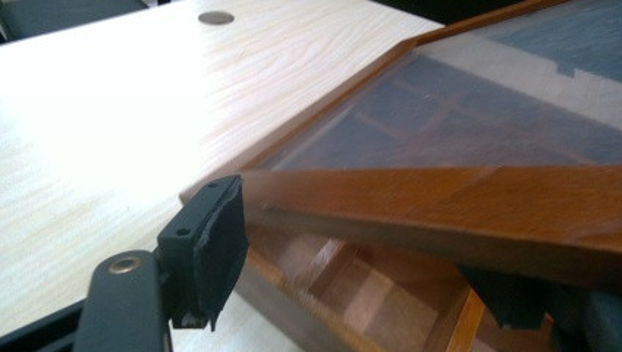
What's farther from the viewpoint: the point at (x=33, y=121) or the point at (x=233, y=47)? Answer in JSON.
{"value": "point at (x=233, y=47)"}
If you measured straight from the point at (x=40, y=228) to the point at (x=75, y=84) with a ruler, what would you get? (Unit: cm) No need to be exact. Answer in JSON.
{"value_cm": 18}
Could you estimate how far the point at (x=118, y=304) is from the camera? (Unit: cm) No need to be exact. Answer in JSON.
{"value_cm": 6}
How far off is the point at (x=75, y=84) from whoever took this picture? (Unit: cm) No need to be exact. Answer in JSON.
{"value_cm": 31}
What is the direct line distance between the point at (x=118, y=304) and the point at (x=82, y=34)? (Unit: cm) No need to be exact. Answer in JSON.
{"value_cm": 45}
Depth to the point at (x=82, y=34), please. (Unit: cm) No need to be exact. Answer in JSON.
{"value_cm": 38}
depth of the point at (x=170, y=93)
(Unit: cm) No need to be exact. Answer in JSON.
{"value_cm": 31}
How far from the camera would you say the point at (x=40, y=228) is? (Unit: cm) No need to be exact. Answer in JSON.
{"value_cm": 20}
